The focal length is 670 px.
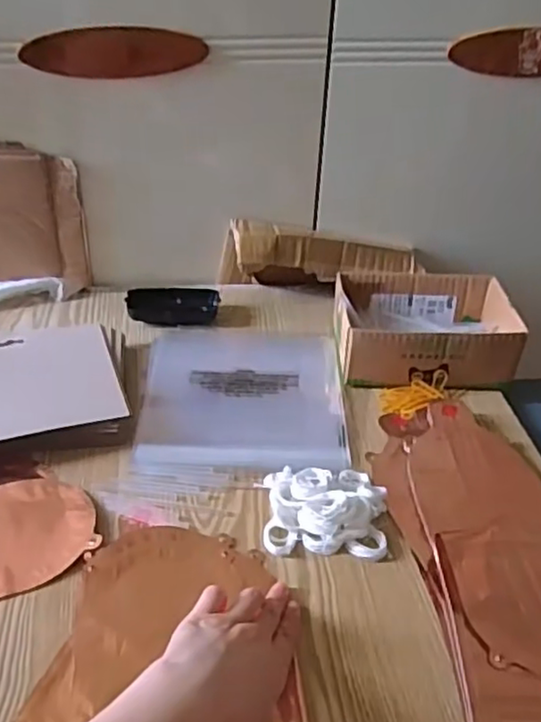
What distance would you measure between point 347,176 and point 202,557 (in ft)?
1.742

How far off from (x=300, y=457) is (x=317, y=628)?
17.9 cm

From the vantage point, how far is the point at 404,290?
0.801 meters

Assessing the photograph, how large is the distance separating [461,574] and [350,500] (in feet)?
0.338

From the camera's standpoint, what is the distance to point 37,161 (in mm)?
785

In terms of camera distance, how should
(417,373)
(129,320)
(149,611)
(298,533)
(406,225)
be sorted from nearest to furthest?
(149,611) < (298,533) < (417,373) < (129,320) < (406,225)

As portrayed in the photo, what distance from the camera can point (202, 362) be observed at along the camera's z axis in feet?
2.449

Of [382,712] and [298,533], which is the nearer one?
[382,712]

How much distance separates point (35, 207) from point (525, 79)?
597mm

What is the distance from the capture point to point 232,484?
60.0 cm

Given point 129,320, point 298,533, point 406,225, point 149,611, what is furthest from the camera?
point 406,225

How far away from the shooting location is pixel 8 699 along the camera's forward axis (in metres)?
0.434

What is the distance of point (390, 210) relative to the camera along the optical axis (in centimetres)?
88.8

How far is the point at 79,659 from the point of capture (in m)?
0.453

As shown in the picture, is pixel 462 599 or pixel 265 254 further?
pixel 265 254

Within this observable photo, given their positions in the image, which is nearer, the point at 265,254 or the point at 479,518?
the point at 479,518

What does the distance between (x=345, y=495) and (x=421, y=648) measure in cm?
13.3

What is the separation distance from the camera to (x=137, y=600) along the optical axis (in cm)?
49.9

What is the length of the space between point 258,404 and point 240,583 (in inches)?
8.68

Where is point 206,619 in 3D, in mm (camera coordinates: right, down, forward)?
(-42, 171, 430)

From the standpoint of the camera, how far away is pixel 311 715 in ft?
1.415

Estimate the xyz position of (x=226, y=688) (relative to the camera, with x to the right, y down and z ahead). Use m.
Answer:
(-0.025, 0.187, 0.369)

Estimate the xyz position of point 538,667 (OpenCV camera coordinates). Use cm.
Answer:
(18.8, 21.5, 46.4)
